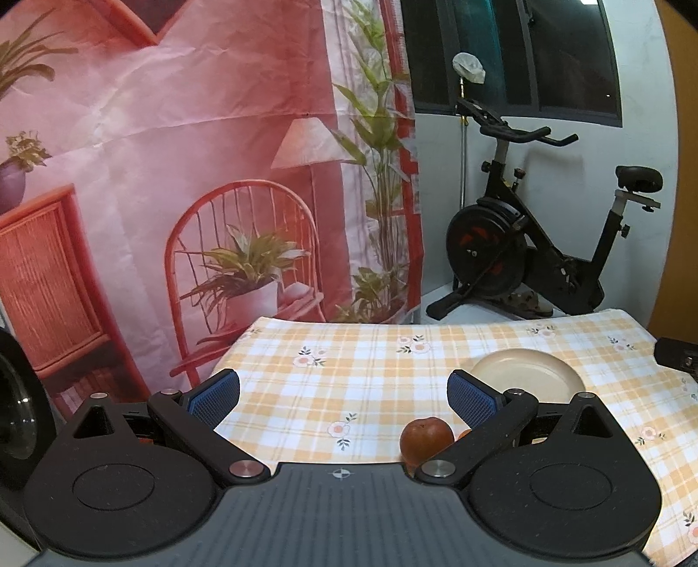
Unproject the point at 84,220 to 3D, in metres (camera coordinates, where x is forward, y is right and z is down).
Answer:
(0.428, -0.451, -0.131)

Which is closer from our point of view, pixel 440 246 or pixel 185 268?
pixel 185 268

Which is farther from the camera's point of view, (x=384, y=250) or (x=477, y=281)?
(x=477, y=281)

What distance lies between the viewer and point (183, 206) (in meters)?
0.569

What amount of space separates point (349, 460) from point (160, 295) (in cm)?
47.3

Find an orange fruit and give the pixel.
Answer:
(463,434)

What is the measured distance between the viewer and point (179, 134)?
1.697 ft

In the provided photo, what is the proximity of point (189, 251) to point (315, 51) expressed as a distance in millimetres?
590

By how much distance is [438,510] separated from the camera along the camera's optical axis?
4.7cm

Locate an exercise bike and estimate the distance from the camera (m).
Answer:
(536,244), 1.220 m

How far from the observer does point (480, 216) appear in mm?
1408

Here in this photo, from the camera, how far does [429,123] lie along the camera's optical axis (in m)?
1.455

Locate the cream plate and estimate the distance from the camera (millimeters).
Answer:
(525, 374), 461 millimeters

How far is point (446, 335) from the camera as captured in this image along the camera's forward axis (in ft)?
2.000

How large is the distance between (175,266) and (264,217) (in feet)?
0.758

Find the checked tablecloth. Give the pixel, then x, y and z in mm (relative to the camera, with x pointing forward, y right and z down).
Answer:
[349,383], at (517, 12, 142)

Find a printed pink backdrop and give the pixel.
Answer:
(174, 175)

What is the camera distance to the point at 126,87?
0.405 m

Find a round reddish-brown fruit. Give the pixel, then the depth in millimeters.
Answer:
(426,440), 334 millimeters

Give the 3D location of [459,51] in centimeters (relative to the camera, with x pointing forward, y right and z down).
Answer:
(146.5, 71.1, -147.8)

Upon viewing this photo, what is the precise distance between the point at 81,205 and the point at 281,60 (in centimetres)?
54.0

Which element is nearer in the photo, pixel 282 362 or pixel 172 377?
pixel 282 362

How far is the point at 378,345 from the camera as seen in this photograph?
60.7 centimetres
